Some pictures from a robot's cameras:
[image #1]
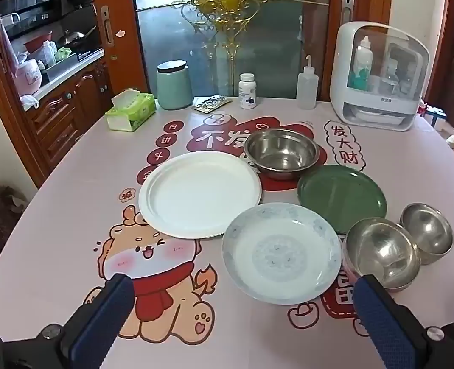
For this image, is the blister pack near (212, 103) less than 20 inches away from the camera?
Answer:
no
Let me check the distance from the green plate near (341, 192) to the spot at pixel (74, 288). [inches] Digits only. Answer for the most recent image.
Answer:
20.1
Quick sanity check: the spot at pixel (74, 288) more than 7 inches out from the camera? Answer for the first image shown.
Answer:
yes
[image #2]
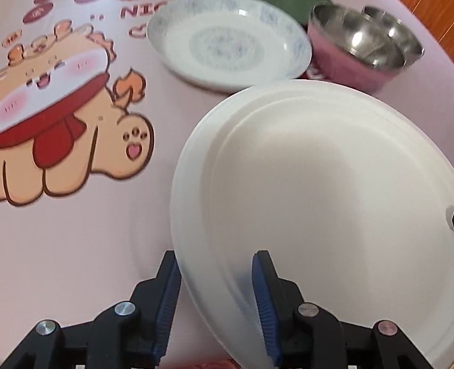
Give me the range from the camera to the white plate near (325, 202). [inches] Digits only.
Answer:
6.2
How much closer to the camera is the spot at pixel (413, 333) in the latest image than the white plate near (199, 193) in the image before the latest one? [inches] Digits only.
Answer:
14.9
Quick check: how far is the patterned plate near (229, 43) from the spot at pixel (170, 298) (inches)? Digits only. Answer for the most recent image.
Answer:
10.9
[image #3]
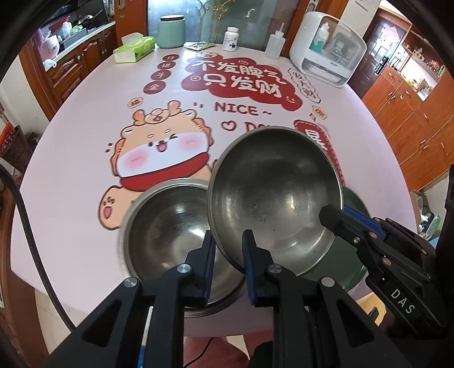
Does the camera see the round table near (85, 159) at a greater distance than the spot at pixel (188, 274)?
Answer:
yes
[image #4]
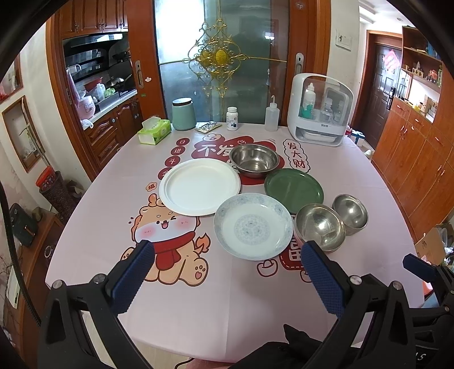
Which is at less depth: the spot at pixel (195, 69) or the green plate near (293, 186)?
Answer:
green plate near (293, 186)
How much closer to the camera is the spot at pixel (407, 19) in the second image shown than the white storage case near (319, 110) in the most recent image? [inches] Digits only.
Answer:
5.1
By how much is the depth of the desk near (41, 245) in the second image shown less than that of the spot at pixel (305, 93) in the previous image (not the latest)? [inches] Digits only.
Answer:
10.5
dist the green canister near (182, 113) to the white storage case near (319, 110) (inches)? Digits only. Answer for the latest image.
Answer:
23.0
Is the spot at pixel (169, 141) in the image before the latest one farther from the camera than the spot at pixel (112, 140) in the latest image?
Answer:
no
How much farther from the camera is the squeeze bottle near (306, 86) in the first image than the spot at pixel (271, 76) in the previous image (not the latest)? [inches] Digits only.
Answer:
10.1
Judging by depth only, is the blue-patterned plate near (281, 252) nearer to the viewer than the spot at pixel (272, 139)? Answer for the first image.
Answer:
yes
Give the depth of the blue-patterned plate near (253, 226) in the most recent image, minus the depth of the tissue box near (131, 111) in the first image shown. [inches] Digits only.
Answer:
-11.3
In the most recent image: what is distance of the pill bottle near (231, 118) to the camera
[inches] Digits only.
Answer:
27.5
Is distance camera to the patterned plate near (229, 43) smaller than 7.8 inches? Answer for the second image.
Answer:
no
